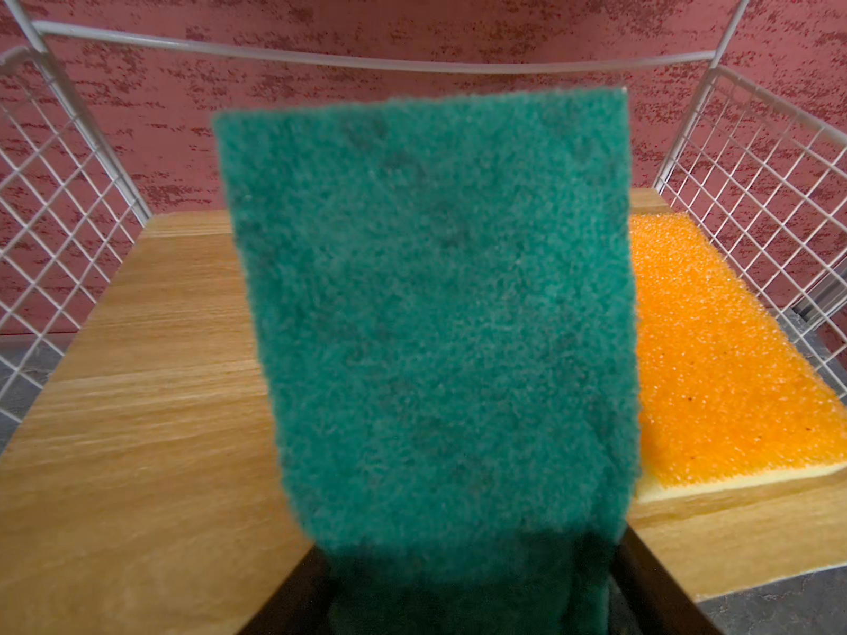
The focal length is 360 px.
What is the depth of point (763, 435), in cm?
10.9
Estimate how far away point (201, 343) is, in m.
0.142
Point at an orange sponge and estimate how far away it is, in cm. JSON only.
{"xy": [715, 357], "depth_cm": 12.5}
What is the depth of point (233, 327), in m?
0.148
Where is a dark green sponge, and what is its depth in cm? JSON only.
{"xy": [430, 307], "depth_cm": 5.9}
